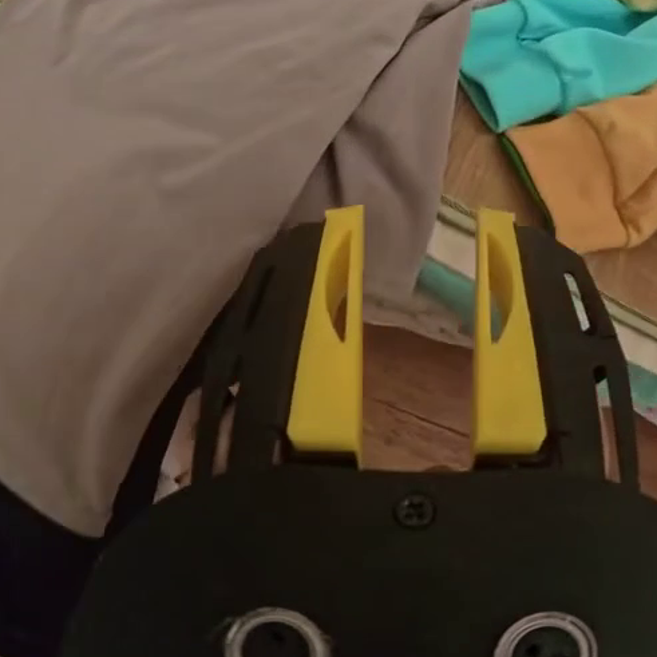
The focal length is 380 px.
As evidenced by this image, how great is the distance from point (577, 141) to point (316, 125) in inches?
7.12

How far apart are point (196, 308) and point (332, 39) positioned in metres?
0.210

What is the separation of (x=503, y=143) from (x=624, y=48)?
134 mm

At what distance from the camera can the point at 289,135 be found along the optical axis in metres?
0.222

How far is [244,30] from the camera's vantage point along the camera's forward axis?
0.734ft

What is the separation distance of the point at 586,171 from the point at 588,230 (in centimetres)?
4.1

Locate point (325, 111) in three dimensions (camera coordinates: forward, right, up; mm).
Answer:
(221, -6, 140)

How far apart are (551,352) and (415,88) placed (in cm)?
21.4

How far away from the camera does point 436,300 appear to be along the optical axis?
0.821 ft

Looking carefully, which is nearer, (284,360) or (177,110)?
(284,360)

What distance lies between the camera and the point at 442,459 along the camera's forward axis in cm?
76.9

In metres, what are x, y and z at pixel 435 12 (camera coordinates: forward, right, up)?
(0.211, 0.074, 0.240)

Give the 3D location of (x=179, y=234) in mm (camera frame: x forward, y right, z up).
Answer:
(217, -91, 51)

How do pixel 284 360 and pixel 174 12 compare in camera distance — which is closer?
pixel 284 360

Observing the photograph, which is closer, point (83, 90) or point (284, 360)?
point (284, 360)

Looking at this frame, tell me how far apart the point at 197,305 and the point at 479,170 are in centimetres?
20.2

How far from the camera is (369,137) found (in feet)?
0.723

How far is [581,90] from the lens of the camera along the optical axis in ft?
0.618

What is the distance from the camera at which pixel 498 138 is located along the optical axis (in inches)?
8.75

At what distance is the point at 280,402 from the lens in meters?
0.075

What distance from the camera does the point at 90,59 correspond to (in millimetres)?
225
